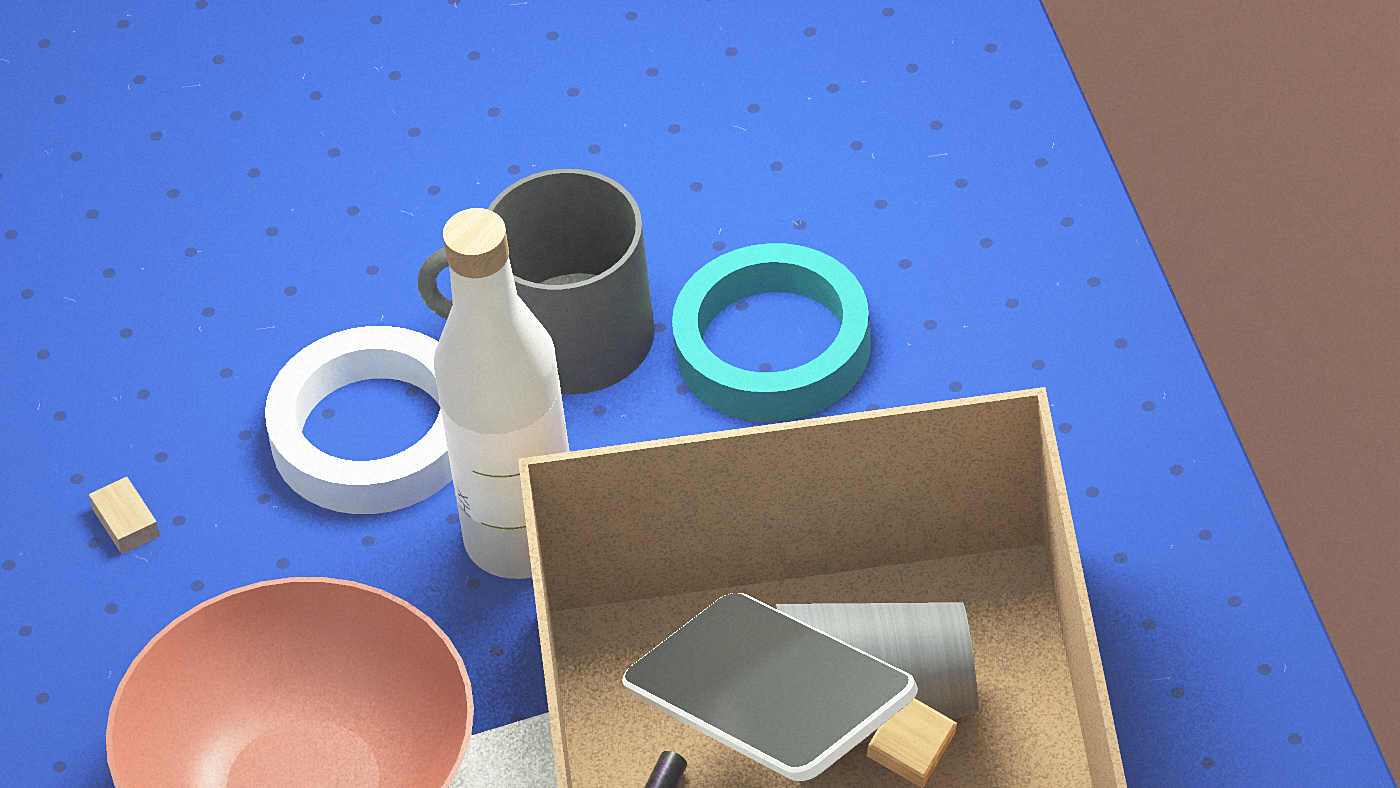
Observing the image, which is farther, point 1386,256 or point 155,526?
point 1386,256

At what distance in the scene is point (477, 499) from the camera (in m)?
2.780

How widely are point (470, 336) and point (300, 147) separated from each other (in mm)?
359

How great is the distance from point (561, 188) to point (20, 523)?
329 millimetres

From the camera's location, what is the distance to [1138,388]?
9.423 ft

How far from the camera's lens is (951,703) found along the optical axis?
8.842 feet

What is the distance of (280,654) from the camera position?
277.4 cm

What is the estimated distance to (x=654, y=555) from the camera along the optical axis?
9.114 feet

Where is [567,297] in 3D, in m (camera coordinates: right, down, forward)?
(-0.068, -0.049, 2.840)

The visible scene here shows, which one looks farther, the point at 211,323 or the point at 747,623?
the point at 211,323

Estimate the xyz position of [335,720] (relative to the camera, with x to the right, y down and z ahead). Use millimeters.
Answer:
(-181, 162, 2766)

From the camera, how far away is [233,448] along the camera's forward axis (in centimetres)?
289.1

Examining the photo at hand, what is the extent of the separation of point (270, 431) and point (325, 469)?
0.132ft

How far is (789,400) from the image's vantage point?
9.396 ft

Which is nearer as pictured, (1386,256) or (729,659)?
(729,659)

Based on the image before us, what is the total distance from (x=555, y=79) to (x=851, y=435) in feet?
1.324

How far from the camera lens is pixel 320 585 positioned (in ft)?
9.061
